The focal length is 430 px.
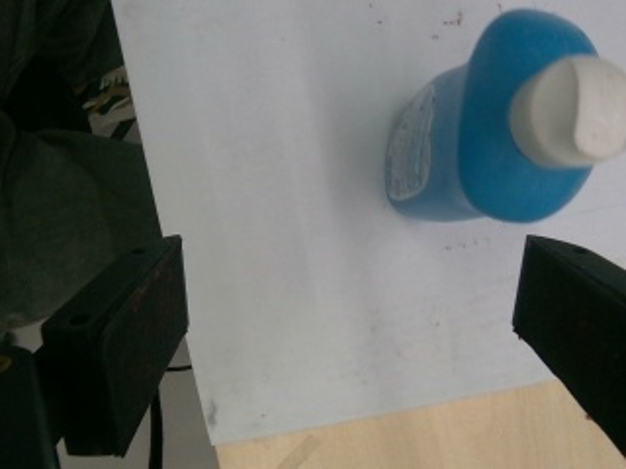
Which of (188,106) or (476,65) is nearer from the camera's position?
(476,65)

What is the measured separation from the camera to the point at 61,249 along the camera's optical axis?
16.82 inches

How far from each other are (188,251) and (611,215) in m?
0.315

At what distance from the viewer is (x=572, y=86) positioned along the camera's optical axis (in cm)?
12.1

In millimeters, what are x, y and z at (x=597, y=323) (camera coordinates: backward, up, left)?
(-75, -16, -50)

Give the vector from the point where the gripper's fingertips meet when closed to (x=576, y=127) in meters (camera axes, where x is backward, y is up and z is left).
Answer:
(-0.007, 0.036, -0.066)

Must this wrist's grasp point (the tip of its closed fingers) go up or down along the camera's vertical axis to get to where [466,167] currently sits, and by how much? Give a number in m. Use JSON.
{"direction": "up", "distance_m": 0.032}

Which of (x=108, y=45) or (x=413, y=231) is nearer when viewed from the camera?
(x=413, y=231)

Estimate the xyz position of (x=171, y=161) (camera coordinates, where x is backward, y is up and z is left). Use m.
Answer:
(-0.310, 0.054, 0.104)

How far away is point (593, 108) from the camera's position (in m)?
0.119

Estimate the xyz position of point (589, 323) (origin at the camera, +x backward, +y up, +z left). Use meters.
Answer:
(-0.077, -0.016, -0.050)

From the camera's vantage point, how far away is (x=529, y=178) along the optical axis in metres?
0.151

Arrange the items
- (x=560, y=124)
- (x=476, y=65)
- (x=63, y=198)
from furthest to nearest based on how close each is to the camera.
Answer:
(x=63, y=198)
(x=476, y=65)
(x=560, y=124)

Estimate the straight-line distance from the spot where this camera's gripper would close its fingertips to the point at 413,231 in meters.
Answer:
0.213

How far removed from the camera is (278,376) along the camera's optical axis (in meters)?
0.318

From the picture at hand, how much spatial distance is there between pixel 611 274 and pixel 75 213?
463 millimetres

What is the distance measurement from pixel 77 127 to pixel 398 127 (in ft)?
1.426

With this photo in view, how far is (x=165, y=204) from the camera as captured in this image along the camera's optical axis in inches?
12.23

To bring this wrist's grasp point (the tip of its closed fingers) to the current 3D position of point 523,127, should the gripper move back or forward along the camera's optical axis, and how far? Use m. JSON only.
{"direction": "forward", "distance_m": 0.022}

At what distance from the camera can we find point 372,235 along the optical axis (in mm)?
315

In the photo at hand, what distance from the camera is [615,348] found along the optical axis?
7.1 cm

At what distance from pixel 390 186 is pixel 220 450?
23.5 centimetres

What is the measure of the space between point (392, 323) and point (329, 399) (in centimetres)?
7.4

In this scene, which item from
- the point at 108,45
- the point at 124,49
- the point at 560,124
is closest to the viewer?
the point at 560,124

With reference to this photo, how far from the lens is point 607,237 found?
317mm

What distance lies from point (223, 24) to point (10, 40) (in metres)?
0.294
